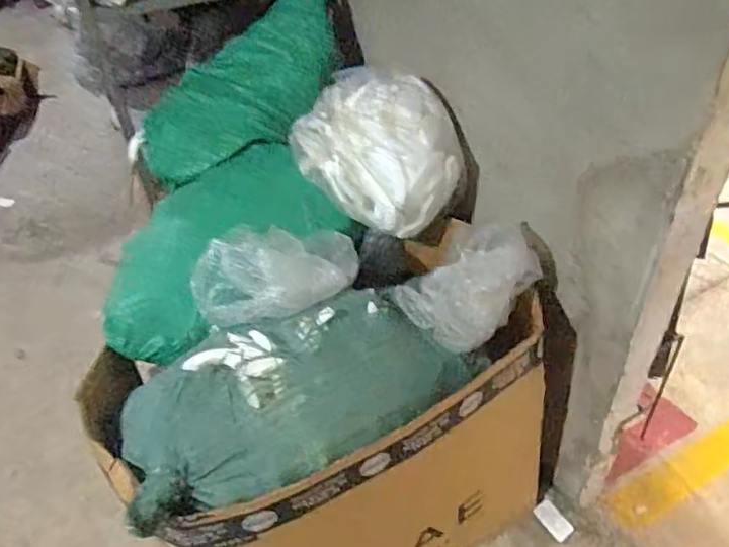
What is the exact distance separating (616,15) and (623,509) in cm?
122.7

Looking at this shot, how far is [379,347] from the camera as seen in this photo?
1094 mm

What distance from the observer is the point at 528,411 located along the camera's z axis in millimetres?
1529

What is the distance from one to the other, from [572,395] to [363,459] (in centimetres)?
60.9

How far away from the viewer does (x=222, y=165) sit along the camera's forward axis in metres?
1.435

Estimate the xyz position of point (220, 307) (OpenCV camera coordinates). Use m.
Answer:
(-0.268, 0.063, 1.113)

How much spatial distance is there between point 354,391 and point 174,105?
94.7 centimetres

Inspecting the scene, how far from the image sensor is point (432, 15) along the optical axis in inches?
56.07

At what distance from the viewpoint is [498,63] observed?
1.318 metres

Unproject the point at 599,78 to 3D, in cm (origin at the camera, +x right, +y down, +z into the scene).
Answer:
(44.1, -36.5, 109.4)

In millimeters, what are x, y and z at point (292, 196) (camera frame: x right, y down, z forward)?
(-175, -188, 1446)

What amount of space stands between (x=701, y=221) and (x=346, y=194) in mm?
725

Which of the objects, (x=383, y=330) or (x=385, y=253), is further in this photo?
(x=385, y=253)

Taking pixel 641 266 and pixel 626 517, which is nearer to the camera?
pixel 641 266

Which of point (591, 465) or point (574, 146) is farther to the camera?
point (591, 465)

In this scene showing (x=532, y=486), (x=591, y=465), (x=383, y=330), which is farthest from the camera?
(x=532, y=486)

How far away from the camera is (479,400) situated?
3.467 feet

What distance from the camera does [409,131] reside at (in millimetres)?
1275

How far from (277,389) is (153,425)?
0.741 feet

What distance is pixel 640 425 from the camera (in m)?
1.708

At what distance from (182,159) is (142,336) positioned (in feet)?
1.754

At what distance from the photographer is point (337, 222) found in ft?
4.583

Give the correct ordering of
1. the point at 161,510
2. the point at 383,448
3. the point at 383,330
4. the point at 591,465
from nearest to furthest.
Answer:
the point at 161,510, the point at 383,448, the point at 383,330, the point at 591,465
